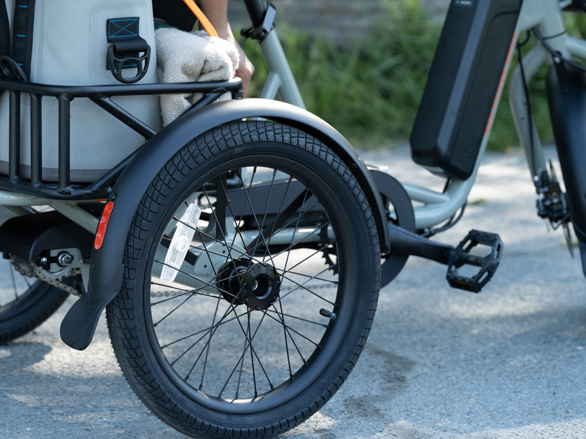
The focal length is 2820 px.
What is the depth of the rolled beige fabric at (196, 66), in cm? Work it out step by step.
Edges: (165, 27), (165, 126)
Real size ≈ 14.2 cm
Size in the image = 126 − 27 = 99 px
Distance from the camera = focal length × real size ÷ size in the image = 2820 × 14.2 ÷ 99 = 404.5 cm
